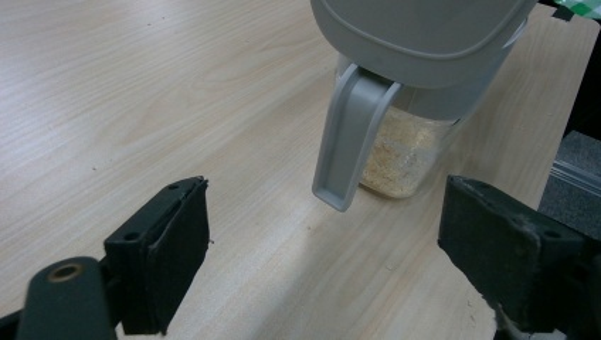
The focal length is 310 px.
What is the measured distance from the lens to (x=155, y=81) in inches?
10.13

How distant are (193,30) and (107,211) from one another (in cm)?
21.8

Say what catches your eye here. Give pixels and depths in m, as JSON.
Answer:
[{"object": "jar", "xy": [407, 150], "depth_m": 0.162}]

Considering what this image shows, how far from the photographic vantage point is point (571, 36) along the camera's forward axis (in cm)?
36.9

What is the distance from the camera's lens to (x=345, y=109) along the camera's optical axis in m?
0.13

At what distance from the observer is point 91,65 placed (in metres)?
0.27

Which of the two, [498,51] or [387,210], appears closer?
[498,51]

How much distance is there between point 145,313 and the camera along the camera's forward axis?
0.216 ft

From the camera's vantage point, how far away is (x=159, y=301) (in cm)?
6.7

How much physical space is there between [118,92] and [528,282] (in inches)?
10.98

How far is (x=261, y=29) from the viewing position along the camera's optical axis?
0.33 meters

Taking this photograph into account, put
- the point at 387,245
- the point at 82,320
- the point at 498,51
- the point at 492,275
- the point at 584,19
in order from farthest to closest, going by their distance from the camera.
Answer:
the point at 584,19 > the point at 387,245 > the point at 498,51 > the point at 492,275 > the point at 82,320

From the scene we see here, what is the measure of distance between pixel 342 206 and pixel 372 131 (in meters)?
0.05

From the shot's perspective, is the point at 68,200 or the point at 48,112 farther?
the point at 48,112

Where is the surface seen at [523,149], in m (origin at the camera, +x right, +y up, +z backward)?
(0.172, 0.016, -0.235)

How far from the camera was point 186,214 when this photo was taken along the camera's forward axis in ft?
0.26

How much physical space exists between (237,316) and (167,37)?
276 mm

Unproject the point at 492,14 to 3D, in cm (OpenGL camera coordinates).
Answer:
(5.7, 4.6, -9.0)
